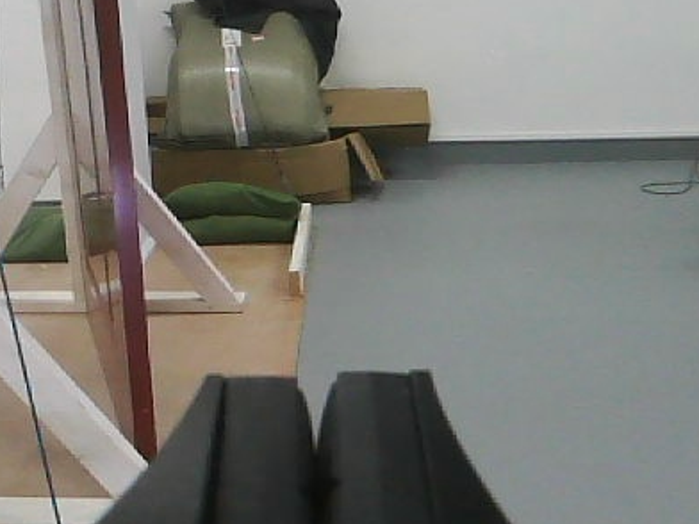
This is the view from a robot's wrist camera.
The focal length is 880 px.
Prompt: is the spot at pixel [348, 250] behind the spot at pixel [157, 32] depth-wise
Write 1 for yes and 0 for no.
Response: 0

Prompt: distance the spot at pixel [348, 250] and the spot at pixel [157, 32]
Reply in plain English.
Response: Close to 1.47 m.

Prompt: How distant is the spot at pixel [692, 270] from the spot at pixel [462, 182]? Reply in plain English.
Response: Estimated: 1.10 m.

